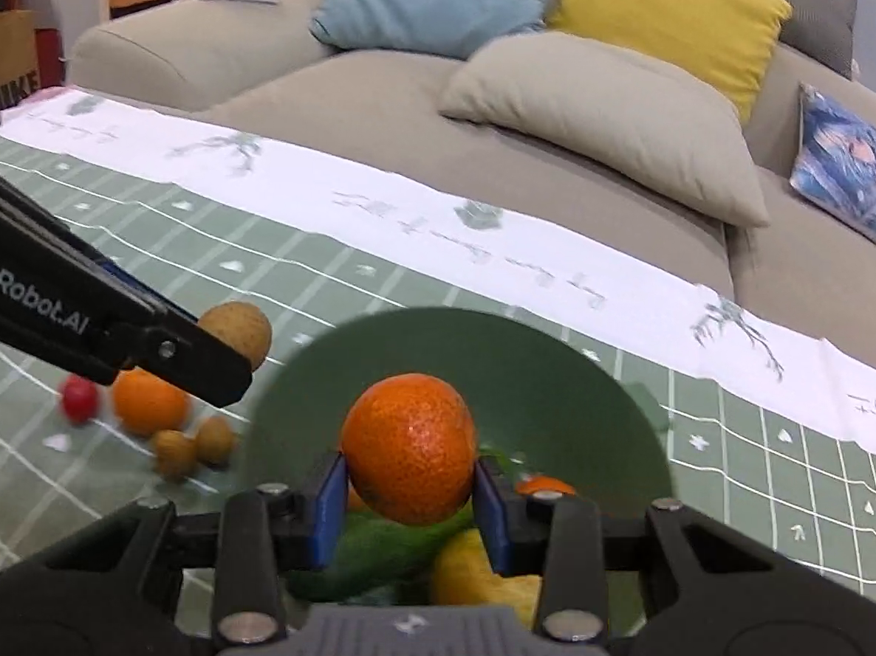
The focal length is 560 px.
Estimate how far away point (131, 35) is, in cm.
68.3
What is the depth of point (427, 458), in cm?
13.1
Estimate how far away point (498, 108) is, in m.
0.653
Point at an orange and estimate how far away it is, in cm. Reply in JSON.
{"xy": [410, 449], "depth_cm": 13.1}
